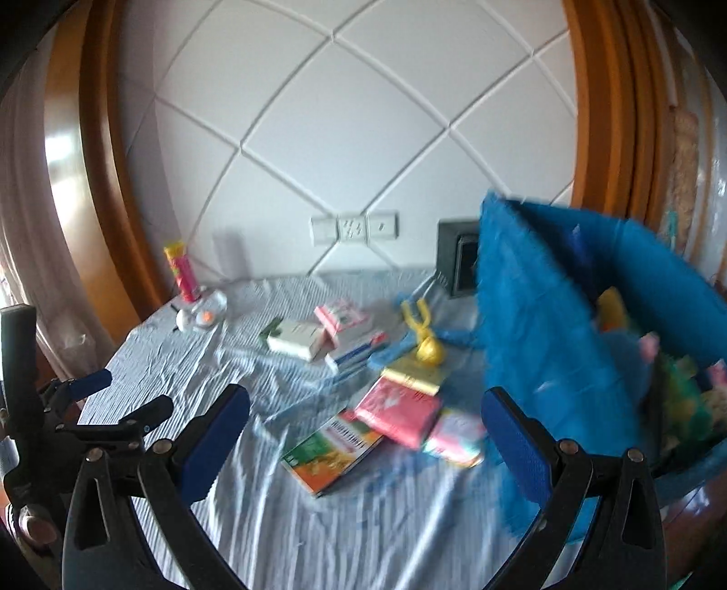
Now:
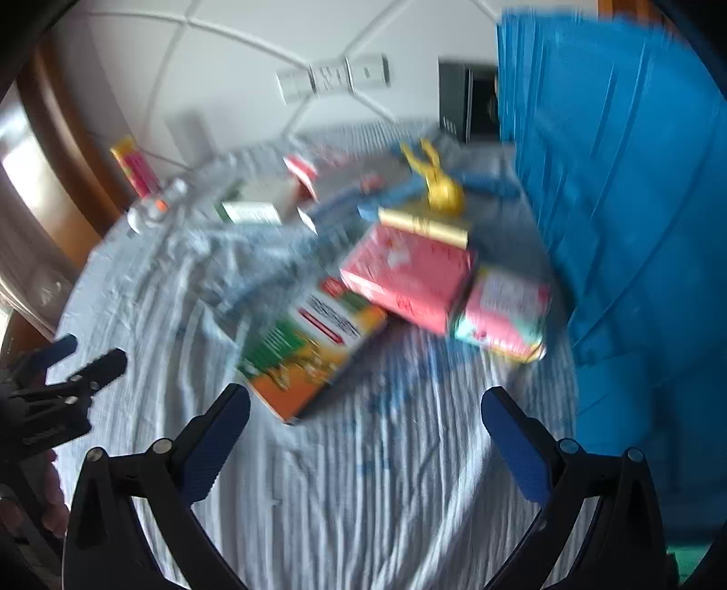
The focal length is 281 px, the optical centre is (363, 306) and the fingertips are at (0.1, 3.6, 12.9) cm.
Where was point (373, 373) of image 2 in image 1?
[371, 470]
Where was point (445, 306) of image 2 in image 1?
[418, 433]
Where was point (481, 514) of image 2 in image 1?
[436, 557]
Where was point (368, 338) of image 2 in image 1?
[370, 449]
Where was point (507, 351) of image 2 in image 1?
[456, 460]
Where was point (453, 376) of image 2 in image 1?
[421, 474]
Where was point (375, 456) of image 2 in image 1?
[369, 518]
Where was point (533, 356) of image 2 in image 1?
[474, 462]
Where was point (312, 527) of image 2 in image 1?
[325, 560]
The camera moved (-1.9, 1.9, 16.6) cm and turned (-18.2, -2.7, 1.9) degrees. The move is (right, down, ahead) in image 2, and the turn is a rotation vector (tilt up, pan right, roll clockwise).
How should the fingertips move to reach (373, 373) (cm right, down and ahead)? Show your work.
Same point in image 1: (371, 470)
Lens distortion: too large to triangulate
Depth by eye ≈ 26.1 cm
Right of the camera = (x - centre x) × depth / focal length = (373 - 363) × 26.1 / 281 = 0.9 cm
Down from the camera = (y - centre y) × depth / focal length = (373 - 306) × 26.1 / 281 = 6.2 cm
From the fingertips = (right, down, depth) - fingertips = (0.9, 6.2, 26.1) - (0.1, 3.6, 12.9) = (0.8, 2.6, 13.2) cm
Would the fingertips close on that exact spot? no
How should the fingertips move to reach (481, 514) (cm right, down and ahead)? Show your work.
Same point in image 1: (436, 557)
Lens distortion: too large to triangulate
Depth by eye ≈ 17.3 cm
Right of the camera ≈ 10.0 cm
Down from the camera ≈ 17.7 cm
From the fingertips = (right, down, depth) - fingertips = (10.0, 17.7, 17.3) - (0.1, 3.6, 12.9) = (9.9, 14.1, 4.4) cm
Would the fingertips close on that exact spot? no
